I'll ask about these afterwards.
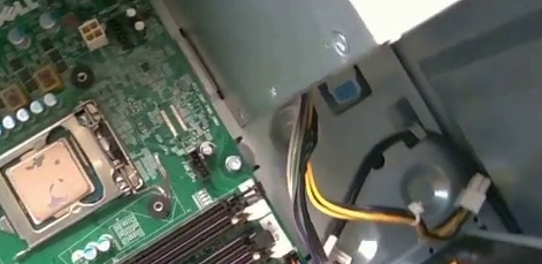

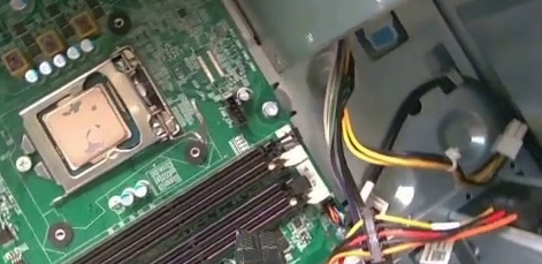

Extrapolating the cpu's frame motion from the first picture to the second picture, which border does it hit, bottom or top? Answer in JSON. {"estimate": "top"}
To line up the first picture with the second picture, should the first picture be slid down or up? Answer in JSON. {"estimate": "up"}
